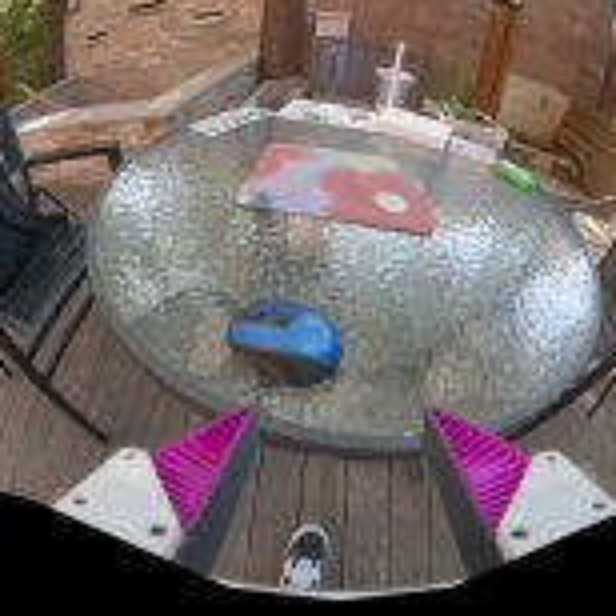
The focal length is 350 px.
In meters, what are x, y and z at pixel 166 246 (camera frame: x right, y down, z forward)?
(-0.159, -0.066, 0.362)

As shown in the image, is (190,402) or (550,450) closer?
(190,402)

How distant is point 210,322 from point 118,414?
2.932 ft

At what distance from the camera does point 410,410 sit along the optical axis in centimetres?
25.6

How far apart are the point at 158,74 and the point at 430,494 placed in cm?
403.3

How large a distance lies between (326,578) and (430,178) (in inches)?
37.02

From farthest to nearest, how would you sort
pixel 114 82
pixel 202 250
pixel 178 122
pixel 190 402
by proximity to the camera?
pixel 114 82
pixel 178 122
pixel 202 250
pixel 190 402

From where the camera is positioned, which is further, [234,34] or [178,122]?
[234,34]

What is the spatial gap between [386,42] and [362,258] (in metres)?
3.40

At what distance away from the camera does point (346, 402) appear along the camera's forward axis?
259mm

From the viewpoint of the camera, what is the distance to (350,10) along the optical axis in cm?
238.0

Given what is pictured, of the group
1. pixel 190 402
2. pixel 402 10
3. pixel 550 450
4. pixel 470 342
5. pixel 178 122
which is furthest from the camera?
pixel 402 10

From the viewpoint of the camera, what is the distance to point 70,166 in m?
1.72

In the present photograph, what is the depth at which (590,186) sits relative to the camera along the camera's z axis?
2.35 metres

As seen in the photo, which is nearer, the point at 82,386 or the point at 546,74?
the point at 82,386

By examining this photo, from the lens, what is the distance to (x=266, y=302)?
0.961 feet

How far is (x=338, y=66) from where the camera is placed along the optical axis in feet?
3.82

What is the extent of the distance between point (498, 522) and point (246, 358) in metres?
0.23

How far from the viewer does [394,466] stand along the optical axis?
907 mm

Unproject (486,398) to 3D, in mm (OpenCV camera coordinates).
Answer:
(149, 79, 264)

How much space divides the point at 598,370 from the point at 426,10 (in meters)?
3.42

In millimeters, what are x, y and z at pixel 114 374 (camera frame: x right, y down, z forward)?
(-662, 232, 1041)

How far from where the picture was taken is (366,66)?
45.22 inches
